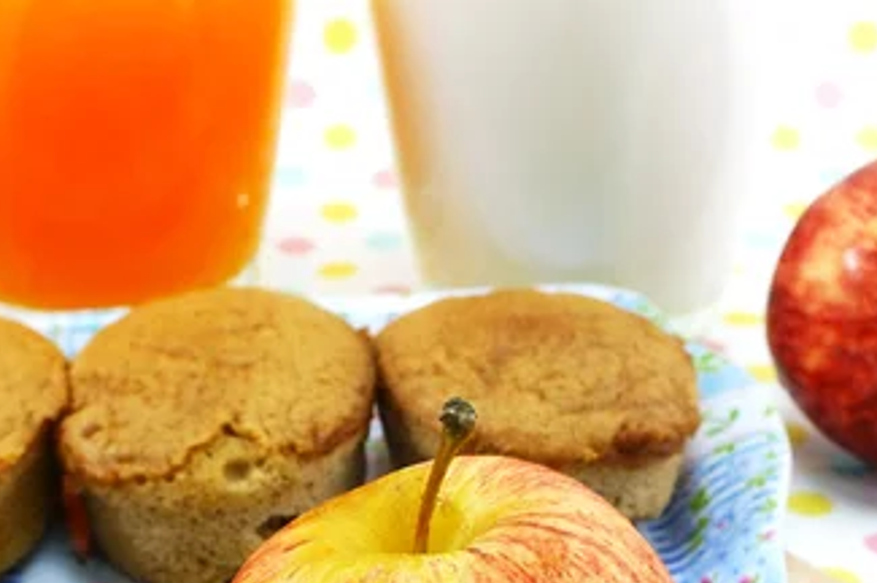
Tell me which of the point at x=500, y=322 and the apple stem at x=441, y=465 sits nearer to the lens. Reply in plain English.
Pretty sure it's the apple stem at x=441, y=465.
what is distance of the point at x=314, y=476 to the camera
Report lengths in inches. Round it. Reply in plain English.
Roughly 19 inches.
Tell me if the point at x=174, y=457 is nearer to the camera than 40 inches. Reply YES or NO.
YES
